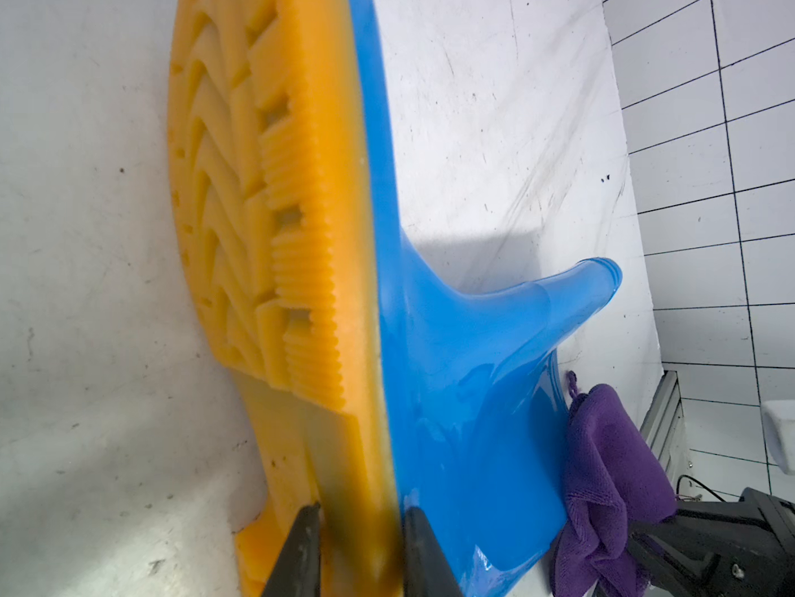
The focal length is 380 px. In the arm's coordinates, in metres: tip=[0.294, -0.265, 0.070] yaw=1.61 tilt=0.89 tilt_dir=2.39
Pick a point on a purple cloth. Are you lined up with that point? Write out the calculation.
Purple cloth: at (618, 487)
Where the gripper would land, going straight down: (349, 522)
Error right in the picture ~ 0.236 m
Error up in the picture ~ -0.042 m, after correcting for the viewing angle (in raw pixels, the point is above the landing spot)
Picture right, in the arm's axes = (cos(yaw), sin(yaw)) = (cos(1.61), sin(1.61)) = (-0.039, 0.999)
Picture up, in the arm's axes = (-sin(yaw), cos(yaw)) = (-0.999, -0.039)
Move = error right * picture right + error up * picture up = 0.236 * (-0.039, 0.999) + (-0.042) * (-0.999, -0.039) = (0.033, 0.237) m
Goal = tip + move = (0.294, -0.265) + (0.033, 0.237) = (0.327, -0.028) m
Distance to move = sqrt(0.033**2 + 0.237**2) = 0.239 m
Lined up (within 0.02 m)? 0.239 >= 0.02, so no
